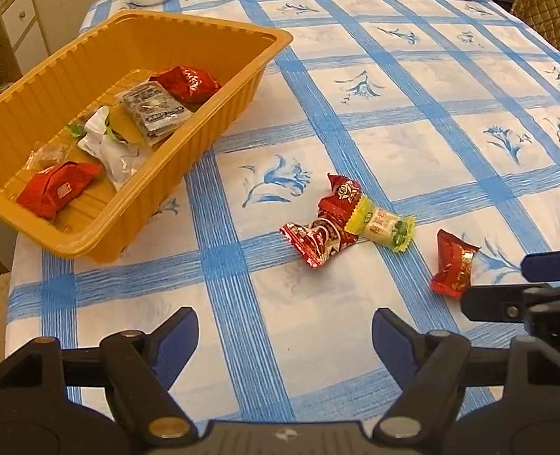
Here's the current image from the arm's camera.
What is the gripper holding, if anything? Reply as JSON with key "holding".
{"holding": null}

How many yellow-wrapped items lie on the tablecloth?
Just one

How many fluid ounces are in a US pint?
16 US fluid ounces

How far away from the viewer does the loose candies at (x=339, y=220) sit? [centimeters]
That's 27.1 centimetres.

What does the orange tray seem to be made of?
It seems to be made of plastic.

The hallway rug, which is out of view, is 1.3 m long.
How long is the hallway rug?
The hallway rug is 1.3 m long.

